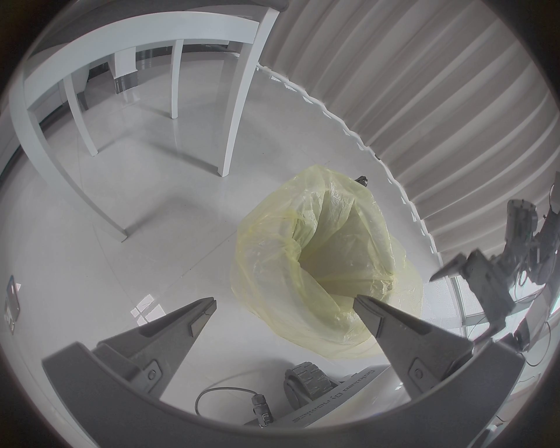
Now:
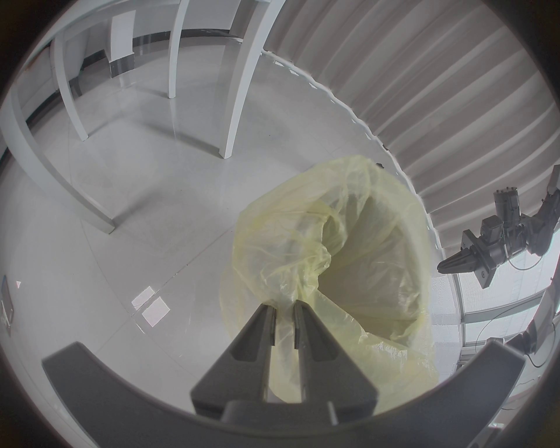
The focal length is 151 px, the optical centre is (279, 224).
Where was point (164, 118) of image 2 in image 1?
[167, 138]
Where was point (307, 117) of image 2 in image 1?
[299, 133]
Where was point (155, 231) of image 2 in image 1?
[163, 240]
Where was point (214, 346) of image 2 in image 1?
[213, 341]
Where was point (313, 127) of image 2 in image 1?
[305, 142]
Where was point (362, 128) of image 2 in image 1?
[355, 139]
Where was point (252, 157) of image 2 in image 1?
[247, 174]
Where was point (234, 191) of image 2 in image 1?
[231, 206]
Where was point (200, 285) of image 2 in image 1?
[201, 287]
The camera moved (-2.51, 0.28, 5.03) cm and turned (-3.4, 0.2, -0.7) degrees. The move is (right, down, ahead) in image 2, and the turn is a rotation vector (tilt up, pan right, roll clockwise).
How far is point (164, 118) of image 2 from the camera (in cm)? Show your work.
Match in image 1: (167, 138)
Lens distortion: too large to triangulate
Depth by eye ≈ 34.2 cm
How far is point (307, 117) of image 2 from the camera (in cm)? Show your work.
Match in image 1: (299, 133)
Lens distortion: too large to triangulate
Depth by eye ≈ 64.1 cm
